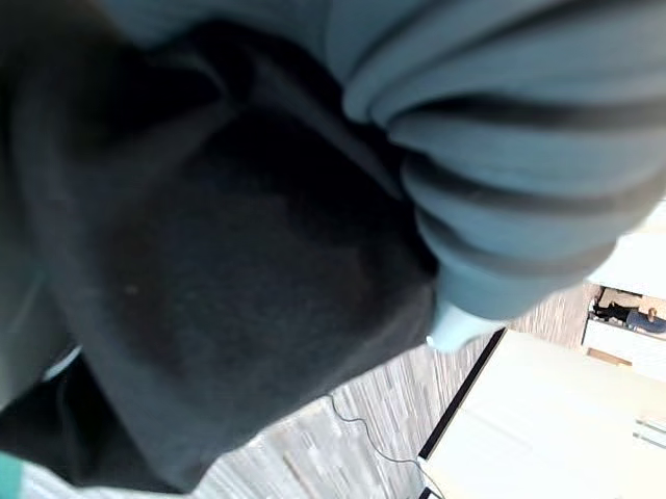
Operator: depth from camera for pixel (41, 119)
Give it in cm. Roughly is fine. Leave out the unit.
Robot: 7
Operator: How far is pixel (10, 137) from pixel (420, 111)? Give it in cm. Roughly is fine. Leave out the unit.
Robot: 9
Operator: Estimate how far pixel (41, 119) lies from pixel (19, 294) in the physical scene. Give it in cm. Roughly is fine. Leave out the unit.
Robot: 5
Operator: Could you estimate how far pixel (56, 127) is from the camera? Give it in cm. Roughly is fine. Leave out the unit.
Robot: 7
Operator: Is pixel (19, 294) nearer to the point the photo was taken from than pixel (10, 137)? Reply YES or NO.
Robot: NO
